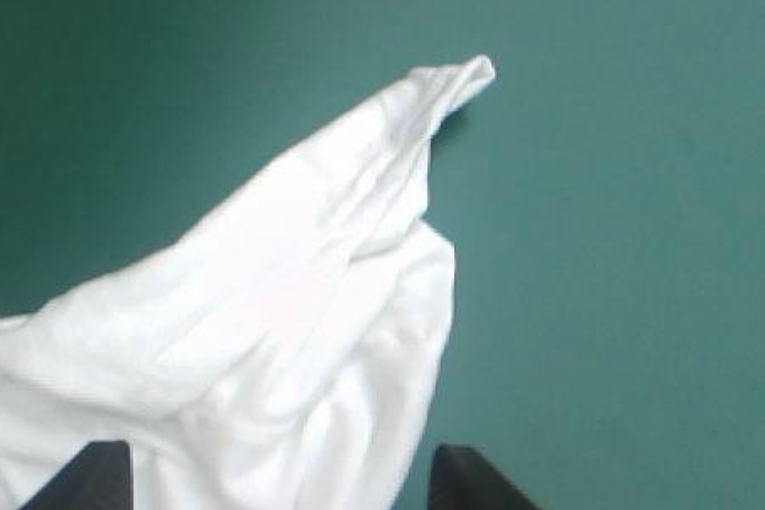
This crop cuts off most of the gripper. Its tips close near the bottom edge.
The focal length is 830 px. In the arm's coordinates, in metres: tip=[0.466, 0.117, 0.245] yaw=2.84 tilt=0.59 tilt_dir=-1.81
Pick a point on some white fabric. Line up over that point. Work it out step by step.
White fabric: at (259, 357)
Where the gripper would land: (292, 487)
Offset right in the image ≈ -0.011 m
Offset up in the image ≈ 0.042 m
Image right, in the arm's axes = (cos(yaw), sin(yaw)) = (cos(2.84), sin(2.84)) = (-0.955, 0.297)
Image up, in the arm's axes = (-sin(yaw), cos(yaw)) = (-0.297, -0.955)
Move = offset right × image right + offset up × image up = -0.011 × (-0.955, 0.297) + 0.042 × (-0.297, -0.955) = (-0.002, -0.043) m
Goal = tip + move = (0.466, 0.117) + (-0.002, -0.043) = (0.464, 0.074) m
Distance to move = √((-0.002)² + (-0.043)²) = 0.043 m
Lined up before moving (within 0.02 m)? 0.043 ≥ 0.02, so no
